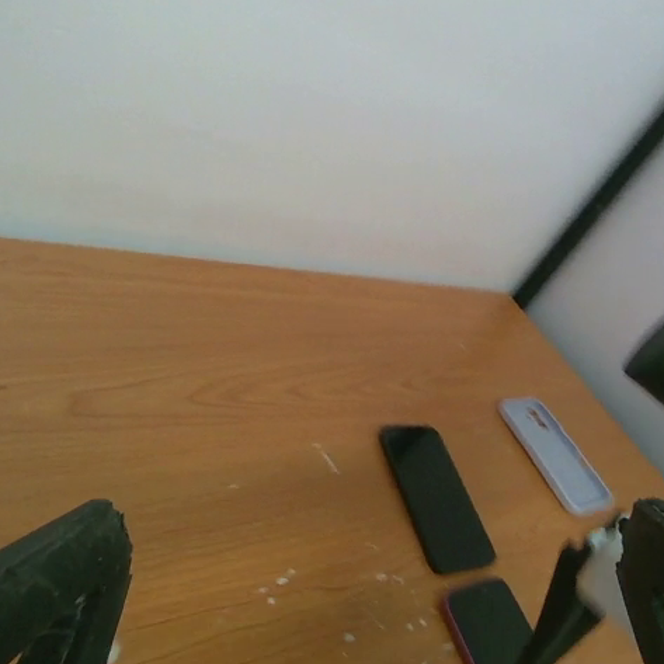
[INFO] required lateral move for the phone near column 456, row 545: right
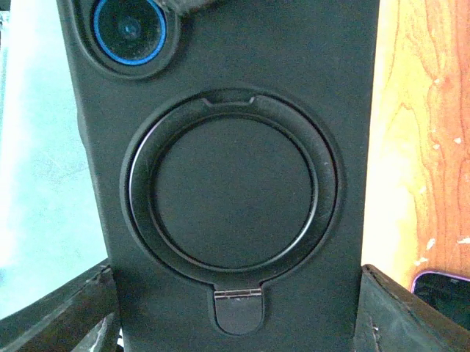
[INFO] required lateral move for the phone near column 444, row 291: right
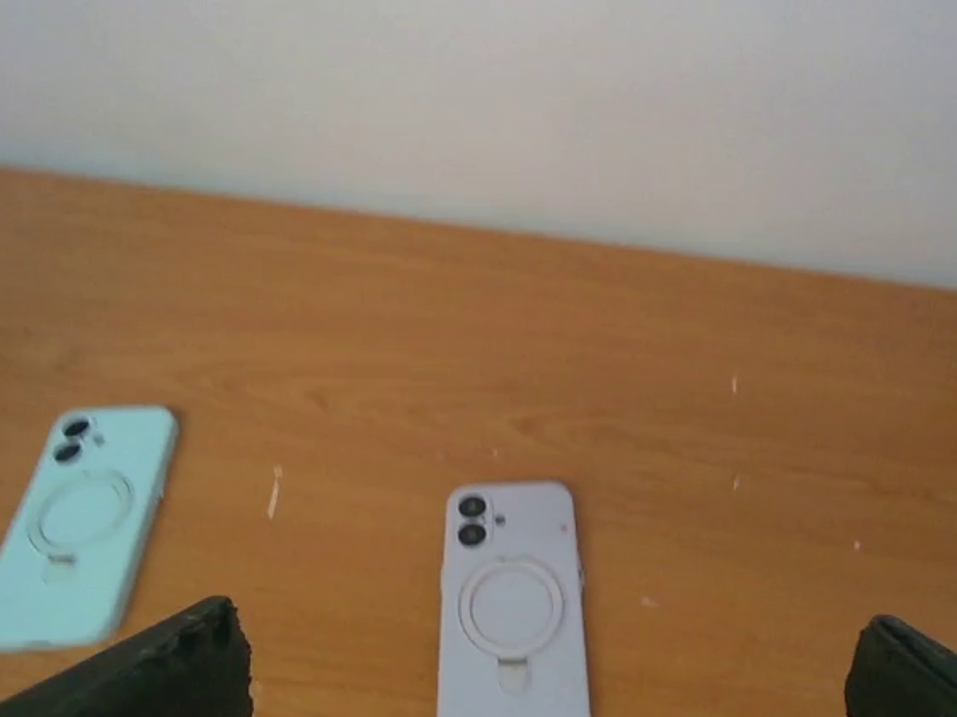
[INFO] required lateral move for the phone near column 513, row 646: left
